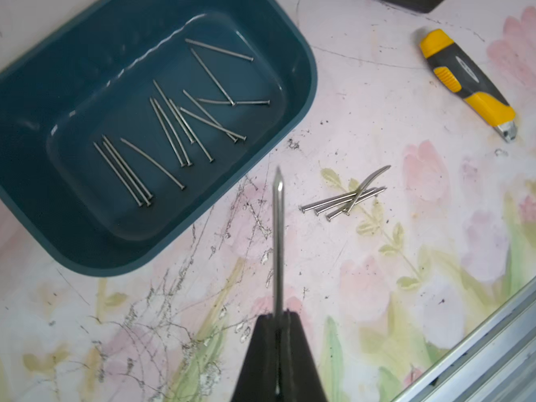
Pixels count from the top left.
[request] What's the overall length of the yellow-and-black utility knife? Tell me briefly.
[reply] Roughly 15.5 centimetres.
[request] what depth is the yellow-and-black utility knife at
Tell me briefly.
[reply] Approximately 29.8 centimetres.
